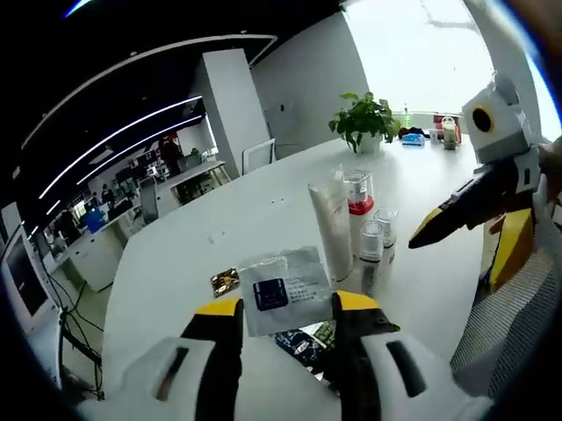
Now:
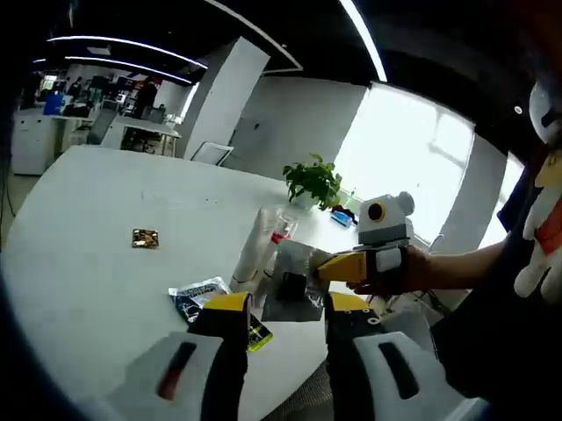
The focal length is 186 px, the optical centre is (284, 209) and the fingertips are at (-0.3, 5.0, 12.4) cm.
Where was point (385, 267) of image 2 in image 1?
[524, 185]
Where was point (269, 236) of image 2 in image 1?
[345, 212]
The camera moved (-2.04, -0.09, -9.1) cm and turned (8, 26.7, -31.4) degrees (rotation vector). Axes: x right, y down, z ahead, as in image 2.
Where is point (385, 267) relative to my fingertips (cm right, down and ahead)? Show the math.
In image 1: (524, 185)
Lens distortion: too large to triangulate
Depth by eye: about 16.0 cm
Right of the camera: about 10.2 cm
Down from the camera: about 5.9 cm
Offset = (right, down, depth) - fingertips = (10.2, 5.9, 16.0) - (-0.3, 5.0, 12.4) = (10.5, 0.9, 3.6) cm
Between the fingers? no
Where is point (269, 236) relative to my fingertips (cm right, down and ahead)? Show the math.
In image 1: (345, 212)
Lens distortion: too large to triangulate
Depth by eye: about 31.0 cm
Right of the camera = (x - centre x) * depth / focal length = (269 - 284) * 31.0 / 186 = -2.5 cm
Down from the camera = (y - centre y) * depth / focal length = (236 - 209) * 31.0 / 186 = 4.5 cm
Offset = (right, down, depth) - fingertips = (-2.5, 4.5, 31.0) - (-0.3, 5.0, 12.4) = (-2.2, -0.5, 18.6) cm
Between the fingers? no
